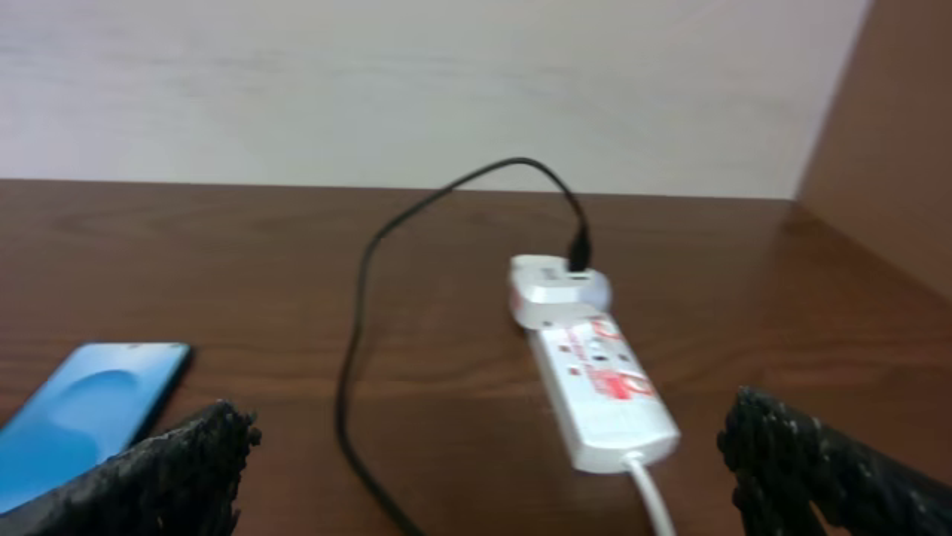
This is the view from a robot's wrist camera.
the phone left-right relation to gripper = Left.
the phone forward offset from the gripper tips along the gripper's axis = 147 millimetres.
